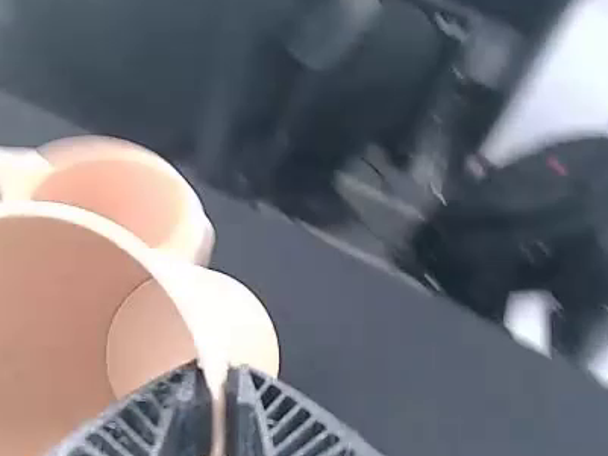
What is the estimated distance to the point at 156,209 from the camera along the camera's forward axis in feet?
1.094

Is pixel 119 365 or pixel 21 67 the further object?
pixel 21 67

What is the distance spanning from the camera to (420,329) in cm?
49.8

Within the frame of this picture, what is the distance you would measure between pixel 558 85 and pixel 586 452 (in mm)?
848

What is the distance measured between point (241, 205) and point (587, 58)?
2.655ft

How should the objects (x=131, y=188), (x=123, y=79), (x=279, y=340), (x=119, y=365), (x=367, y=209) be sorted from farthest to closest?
(x=367, y=209) → (x=123, y=79) → (x=279, y=340) → (x=131, y=188) → (x=119, y=365)

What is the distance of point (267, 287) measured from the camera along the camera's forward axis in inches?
19.22

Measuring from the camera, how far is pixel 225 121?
77.0cm

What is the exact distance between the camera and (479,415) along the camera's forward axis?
1.512ft

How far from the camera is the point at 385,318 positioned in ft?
1.629

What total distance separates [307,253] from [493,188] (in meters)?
0.699

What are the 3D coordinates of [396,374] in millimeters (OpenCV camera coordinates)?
(62, 100, 466)

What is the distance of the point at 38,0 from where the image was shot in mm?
732

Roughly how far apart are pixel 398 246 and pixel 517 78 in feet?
1.158

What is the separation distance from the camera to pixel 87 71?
2.499 feet

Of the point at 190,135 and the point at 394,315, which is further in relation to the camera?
the point at 190,135

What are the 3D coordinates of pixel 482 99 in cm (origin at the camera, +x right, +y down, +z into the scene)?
(30.6, -22.0, 122.3)
